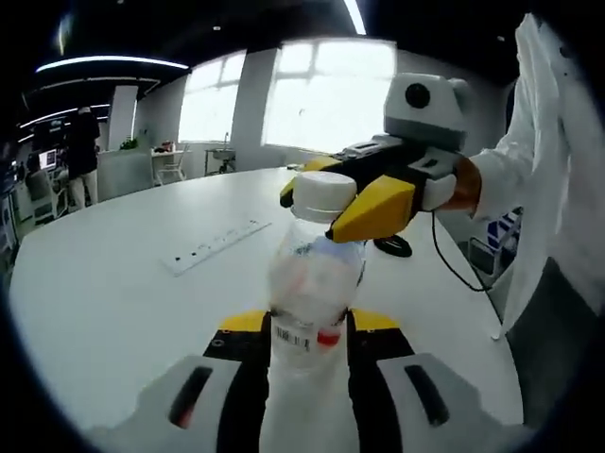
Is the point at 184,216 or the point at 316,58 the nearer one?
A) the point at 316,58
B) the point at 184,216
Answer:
B) the point at 184,216
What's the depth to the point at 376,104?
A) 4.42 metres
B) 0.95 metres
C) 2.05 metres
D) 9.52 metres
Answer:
C) 2.05 metres
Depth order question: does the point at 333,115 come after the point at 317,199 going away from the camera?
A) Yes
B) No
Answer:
A) Yes
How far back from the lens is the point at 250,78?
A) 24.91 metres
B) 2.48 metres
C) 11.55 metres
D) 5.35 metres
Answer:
B) 2.48 metres
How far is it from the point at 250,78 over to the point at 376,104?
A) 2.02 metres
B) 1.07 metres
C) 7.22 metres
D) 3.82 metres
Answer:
A) 2.02 metres
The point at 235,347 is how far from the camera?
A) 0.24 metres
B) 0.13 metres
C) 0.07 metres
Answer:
C) 0.07 metres
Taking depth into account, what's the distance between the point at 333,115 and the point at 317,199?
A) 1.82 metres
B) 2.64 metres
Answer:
B) 2.64 metres
